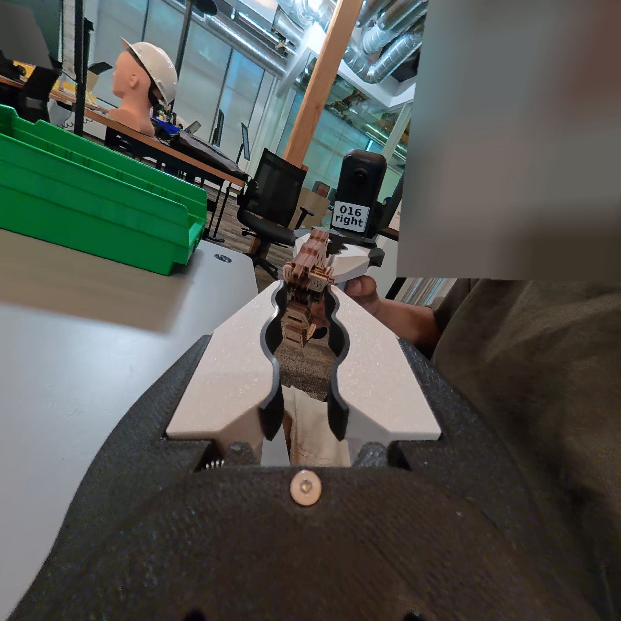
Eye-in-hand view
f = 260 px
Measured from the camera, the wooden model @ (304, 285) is 13.4 centimeters away.
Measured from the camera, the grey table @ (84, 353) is 20.3 centimeters away.
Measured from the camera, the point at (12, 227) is 29.4 centimeters away.
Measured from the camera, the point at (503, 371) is 22.5 centimeters away.
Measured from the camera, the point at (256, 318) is 10.3 centimeters away.
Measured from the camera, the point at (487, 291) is 28.1 centimeters away.
